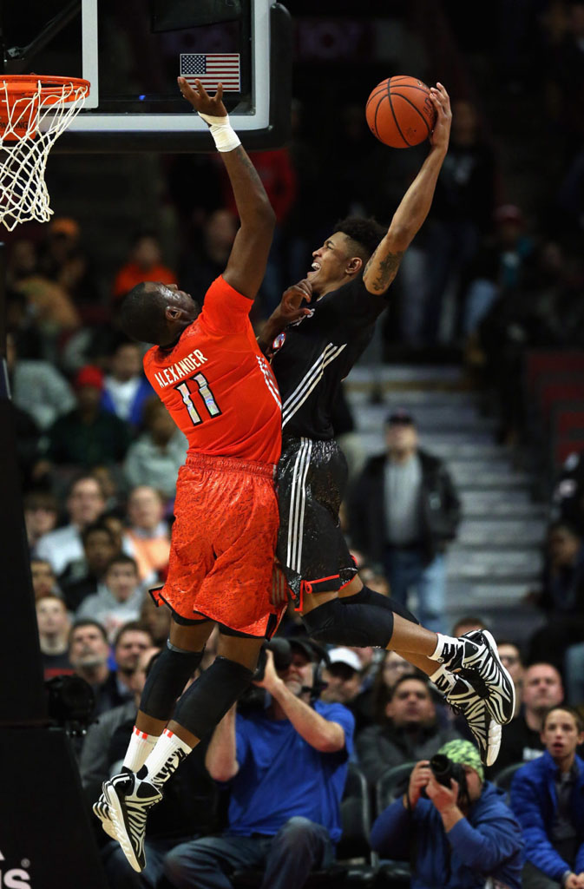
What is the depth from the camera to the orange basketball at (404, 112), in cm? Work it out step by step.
Opposite edges: (400, 75), (400, 148)
Real span across the view ≈ 29.6 cm
Apparent span = 148 − 75 = 73 px
Focal length ≈ 3010 px
Depth = focal length × real span ÷ apparent span = 3010 × 29.6 ÷ 73 = 1220.5 cm
